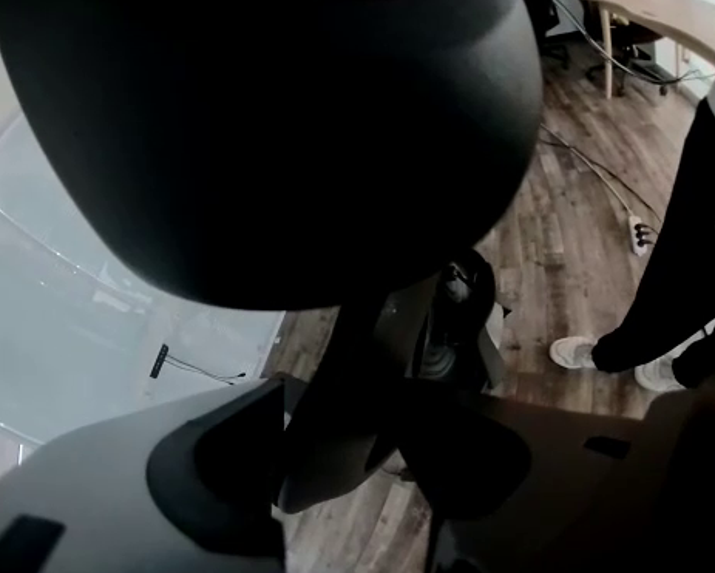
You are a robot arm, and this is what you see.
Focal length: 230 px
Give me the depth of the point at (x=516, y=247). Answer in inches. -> 42 in.
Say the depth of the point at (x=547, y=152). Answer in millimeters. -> 1159 mm.
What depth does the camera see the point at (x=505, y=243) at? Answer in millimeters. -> 1124 mm.
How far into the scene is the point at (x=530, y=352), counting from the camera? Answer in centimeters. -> 85 cm.
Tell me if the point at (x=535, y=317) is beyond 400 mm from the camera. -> Yes.
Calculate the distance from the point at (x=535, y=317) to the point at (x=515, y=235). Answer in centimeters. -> 46 cm.
